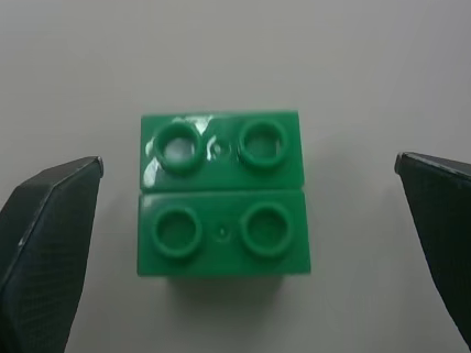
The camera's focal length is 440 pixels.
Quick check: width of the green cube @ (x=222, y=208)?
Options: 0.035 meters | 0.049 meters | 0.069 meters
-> 0.035 meters
